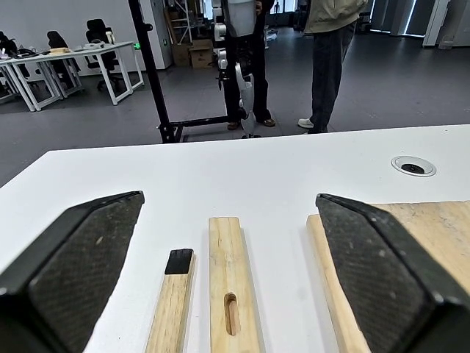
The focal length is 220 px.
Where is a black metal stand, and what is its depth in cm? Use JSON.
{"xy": [170, 130], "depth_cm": 174.9}
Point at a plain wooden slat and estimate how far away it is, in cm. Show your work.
Position in the image: (228, 262)
Edge pixels: (210, 286), (251, 284)
Apparent size = sqrt((251 - 210)**2 + (286 - 284)**2) = 41 px
True size ~ 3.5 cm
Distance = focal length * true size / apparent size = 220 * 3.5 / 41 = 18.8 cm
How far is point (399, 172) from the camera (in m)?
0.341
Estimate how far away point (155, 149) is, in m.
0.460
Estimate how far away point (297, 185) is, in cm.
33.5
